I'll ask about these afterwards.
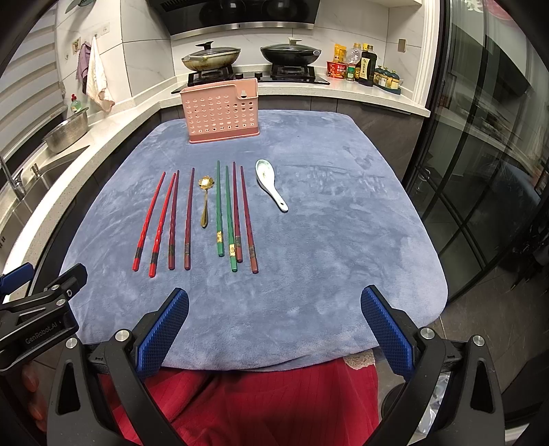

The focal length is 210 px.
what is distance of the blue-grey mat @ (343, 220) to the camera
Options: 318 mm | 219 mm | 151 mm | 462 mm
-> 318 mm
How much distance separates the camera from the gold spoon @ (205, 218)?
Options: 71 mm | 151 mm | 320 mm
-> 320 mm
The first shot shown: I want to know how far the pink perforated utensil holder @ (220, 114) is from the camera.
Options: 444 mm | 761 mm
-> 444 mm
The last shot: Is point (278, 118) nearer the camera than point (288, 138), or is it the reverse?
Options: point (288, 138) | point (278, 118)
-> point (288, 138)
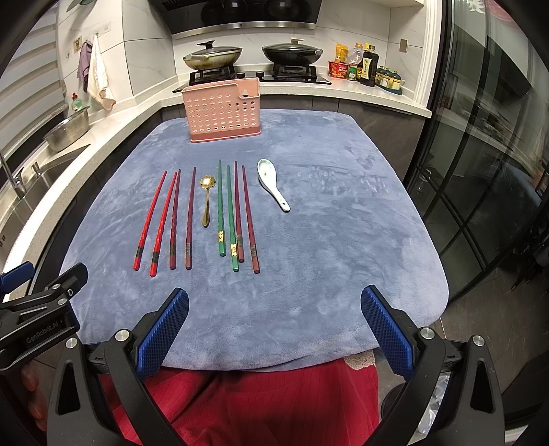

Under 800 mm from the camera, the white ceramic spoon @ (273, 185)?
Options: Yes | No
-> Yes
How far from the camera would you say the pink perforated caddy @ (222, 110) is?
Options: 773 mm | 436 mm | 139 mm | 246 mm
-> 436 mm
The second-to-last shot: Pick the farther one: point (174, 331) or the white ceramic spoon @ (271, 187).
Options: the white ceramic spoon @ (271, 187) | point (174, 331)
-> the white ceramic spoon @ (271, 187)
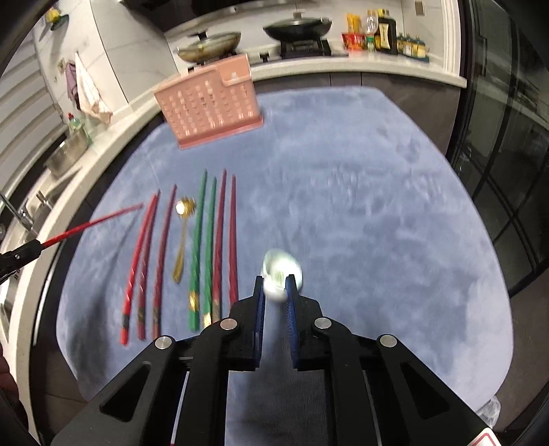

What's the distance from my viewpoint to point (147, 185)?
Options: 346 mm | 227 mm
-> 346 mm
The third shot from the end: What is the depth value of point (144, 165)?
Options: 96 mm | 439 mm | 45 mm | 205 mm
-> 439 mm
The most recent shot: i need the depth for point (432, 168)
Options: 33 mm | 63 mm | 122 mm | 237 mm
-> 237 mm
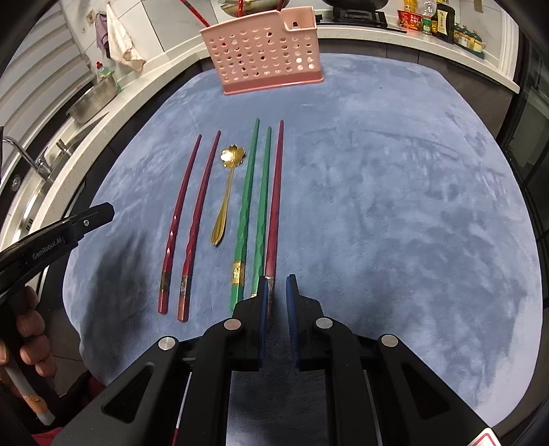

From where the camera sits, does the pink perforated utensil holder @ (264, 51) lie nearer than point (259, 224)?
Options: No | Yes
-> No
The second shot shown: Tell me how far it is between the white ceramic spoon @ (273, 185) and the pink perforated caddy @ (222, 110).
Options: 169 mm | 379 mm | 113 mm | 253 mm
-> 253 mm
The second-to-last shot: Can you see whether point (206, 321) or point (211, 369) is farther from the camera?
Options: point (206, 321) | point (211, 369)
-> point (206, 321)
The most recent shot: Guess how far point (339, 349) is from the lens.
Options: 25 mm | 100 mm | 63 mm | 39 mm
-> 63 mm
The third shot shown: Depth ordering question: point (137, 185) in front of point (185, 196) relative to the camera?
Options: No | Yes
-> No
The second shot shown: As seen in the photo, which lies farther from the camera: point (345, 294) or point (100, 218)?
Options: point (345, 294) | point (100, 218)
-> point (100, 218)
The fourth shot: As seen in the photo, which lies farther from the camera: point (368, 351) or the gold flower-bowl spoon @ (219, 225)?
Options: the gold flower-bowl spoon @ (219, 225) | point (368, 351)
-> the gold flower-bowl spoon @ (219, 225)
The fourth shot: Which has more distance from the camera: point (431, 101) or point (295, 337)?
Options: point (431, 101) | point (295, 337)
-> point (431, 101)
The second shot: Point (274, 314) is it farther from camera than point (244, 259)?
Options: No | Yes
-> No
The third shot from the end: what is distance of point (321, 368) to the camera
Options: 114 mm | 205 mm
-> 205 mm
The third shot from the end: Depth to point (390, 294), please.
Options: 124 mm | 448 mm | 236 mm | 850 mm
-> 236 mm
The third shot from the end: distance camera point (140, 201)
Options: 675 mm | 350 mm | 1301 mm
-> 350 mm
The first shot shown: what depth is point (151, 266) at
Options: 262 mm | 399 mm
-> 262 mm
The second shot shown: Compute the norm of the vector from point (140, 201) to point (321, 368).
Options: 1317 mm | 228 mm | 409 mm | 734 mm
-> 409 mm
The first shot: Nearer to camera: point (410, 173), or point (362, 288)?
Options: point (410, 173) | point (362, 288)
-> point (362, 288)
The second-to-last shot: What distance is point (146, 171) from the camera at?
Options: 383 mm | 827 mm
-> 383 mm
